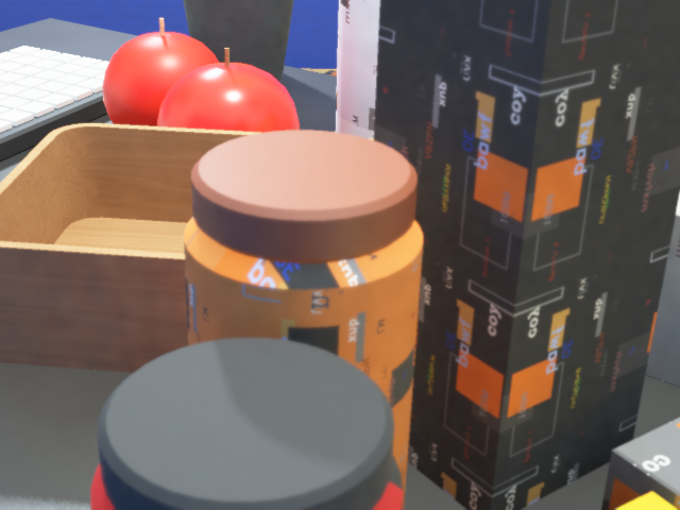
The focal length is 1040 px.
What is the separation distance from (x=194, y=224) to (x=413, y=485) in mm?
133

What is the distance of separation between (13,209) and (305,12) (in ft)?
8.129

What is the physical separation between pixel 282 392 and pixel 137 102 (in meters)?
0.392

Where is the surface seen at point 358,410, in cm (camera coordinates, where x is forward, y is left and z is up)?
(23.6, -0.4, -3.5)

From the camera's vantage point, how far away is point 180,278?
1.304ft

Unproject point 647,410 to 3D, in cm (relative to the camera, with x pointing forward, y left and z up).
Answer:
(40.7, -11.9, -6.0)

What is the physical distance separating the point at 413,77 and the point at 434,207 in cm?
4.1

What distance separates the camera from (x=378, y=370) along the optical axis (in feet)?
0.930

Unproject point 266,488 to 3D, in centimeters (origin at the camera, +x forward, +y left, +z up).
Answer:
(21.1, 1.5, -4.7)

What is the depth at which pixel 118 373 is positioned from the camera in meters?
0.418

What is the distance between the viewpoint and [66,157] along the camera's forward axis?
520 millimetres

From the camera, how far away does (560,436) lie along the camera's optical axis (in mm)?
349

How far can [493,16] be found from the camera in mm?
283

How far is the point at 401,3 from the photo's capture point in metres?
0.312

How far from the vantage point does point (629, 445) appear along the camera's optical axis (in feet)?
1.124

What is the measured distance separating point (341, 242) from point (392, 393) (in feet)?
0.176

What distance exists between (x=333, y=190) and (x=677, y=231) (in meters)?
0.182

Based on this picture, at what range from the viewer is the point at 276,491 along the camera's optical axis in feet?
0.689
